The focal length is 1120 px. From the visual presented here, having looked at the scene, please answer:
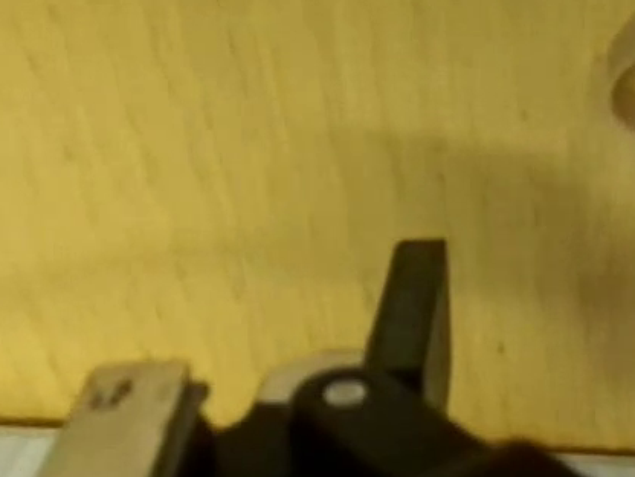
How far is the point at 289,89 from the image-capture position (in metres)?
0.189

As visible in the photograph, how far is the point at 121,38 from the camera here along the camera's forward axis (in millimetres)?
190

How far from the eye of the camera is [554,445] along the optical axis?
0.229m

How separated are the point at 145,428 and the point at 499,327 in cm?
11.0

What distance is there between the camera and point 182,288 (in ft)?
0.732

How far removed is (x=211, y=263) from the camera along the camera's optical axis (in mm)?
217

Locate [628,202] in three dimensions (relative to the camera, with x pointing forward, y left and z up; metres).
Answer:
(0.188, -0.053, 0.006)

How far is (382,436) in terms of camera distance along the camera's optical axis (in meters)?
0.110

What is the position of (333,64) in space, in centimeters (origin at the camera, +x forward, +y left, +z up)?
(18.4, -0.3, 2.8)

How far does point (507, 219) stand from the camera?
0.643 ft

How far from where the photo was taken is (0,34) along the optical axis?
0.195 meters

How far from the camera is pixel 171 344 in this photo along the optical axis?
234 mm

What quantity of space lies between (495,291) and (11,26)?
0.306 feet

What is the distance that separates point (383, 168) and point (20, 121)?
0.205 ft

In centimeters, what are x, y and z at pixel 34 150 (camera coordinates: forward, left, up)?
(20.9, 4.8, 1.6)

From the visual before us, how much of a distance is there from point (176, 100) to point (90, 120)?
0.054 ft

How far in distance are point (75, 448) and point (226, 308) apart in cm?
11.1
